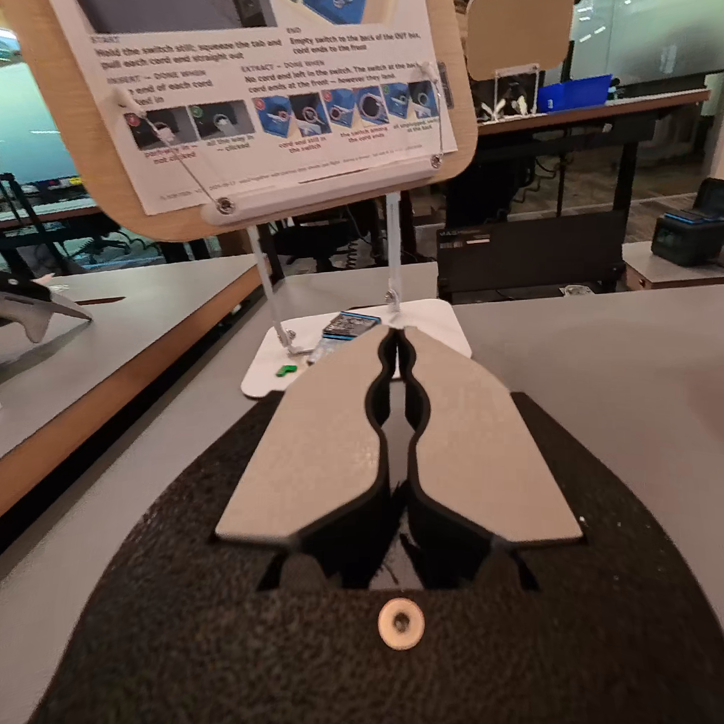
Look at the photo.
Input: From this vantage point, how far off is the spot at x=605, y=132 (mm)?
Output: 1343 mm
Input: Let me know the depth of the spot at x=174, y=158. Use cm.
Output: 28.6 cm
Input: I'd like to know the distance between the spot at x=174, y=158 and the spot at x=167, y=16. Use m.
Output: 0.091 m
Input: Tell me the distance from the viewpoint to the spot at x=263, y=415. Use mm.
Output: 91 mm
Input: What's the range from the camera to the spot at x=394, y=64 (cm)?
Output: 33.6 cm
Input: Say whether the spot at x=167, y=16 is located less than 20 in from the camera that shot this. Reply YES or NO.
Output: YES
